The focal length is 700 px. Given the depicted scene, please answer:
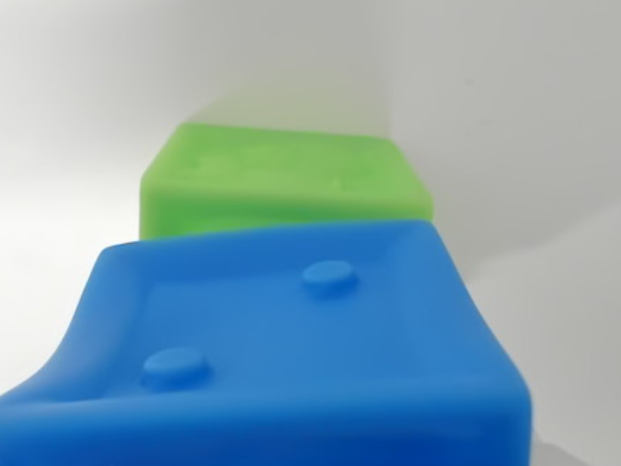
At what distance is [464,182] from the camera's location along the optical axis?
0.179 meters

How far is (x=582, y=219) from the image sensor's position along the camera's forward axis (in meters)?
0.183

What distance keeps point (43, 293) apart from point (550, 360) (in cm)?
13.7

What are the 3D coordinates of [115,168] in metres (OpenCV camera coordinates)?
(-0.049, -0.016, 0.176)

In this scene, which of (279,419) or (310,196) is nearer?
(279,419)

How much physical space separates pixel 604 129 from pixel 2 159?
14.9 cm

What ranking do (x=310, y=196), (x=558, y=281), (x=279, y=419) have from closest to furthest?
(x=279, y=419), (x=310, y=196), (x=558, y=281)

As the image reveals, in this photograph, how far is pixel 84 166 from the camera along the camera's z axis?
0.575ft

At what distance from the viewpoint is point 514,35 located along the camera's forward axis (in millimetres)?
168

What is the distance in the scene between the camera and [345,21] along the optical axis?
0.166 m

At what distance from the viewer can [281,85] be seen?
0.170 m

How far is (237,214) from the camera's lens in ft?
0.415

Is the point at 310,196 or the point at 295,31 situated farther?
the point at 295,31

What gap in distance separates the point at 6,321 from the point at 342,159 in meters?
0.104

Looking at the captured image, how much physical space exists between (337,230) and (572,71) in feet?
0.297

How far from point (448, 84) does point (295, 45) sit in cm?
3.8

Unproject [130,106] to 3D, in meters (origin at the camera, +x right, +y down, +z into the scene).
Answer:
(-0.044, -0.031, 0.171)

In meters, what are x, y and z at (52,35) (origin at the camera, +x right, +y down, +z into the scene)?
(-0.061, -0.047, 0.165)

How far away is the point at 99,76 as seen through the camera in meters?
0.168

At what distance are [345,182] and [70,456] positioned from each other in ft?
0.246

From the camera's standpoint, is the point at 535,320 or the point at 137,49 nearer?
the point at 137,49

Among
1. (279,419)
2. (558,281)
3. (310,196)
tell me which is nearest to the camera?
(279,419)

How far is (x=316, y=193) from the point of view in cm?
12.7
